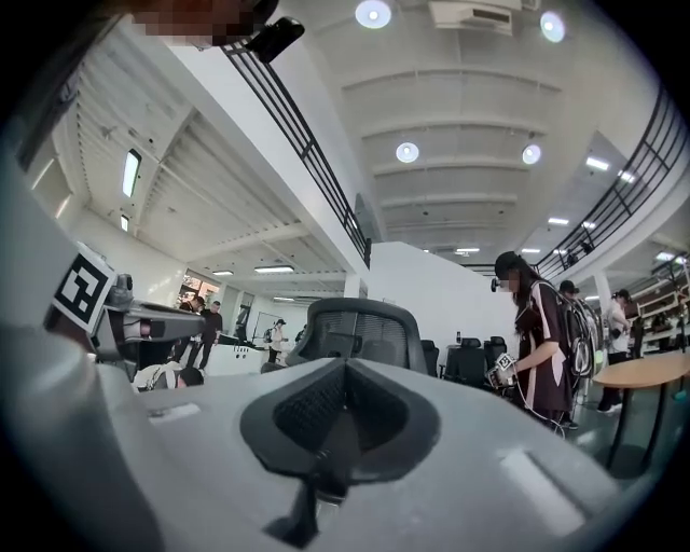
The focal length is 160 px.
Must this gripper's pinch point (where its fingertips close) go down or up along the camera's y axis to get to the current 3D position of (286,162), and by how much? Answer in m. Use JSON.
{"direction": "up", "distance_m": 1.110}

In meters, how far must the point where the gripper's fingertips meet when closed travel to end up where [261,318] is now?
5.314

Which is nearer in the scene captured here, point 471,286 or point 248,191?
point 248,191

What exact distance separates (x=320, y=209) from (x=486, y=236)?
7.665 meters

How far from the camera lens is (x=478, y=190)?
4.170 meters

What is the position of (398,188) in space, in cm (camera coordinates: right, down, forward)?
(169.5, -292.8, 489.3)

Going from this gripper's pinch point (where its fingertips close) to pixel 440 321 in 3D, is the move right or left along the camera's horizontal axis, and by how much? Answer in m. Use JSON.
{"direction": "right", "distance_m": 1.855}

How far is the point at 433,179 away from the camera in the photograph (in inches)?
169.74

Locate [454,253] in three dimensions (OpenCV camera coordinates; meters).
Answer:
(5.029, -1.048, 6.814)

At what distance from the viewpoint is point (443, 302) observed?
303.4cm

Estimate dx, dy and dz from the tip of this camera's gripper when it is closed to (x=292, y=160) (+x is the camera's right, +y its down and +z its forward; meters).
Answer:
(-0.526, -1.188, 1.243)

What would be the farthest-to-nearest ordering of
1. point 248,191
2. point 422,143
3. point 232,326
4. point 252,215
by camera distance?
point 232,326, point 422,143, point 252,215, point 248,191

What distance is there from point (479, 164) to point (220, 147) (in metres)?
5.937

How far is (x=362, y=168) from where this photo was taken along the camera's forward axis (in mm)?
3643

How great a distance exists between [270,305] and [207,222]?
393.6 cm

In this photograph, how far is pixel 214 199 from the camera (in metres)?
1.713

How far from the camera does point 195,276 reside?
4.205 metres

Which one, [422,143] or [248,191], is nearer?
[248,191]

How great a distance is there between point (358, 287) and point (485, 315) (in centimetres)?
265.6

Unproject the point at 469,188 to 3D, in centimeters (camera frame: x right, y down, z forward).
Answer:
(399.6, -288.5, 420.4)

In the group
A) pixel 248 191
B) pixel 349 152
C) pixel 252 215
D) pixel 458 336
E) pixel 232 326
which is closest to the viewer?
pixel 248 191

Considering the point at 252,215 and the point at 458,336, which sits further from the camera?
the point at 458,336

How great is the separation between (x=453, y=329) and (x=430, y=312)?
0.563 meters

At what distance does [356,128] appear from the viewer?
3.225 m

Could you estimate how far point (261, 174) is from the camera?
1.213 m

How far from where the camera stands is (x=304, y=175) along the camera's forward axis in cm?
153.5

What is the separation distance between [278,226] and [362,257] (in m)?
2.283
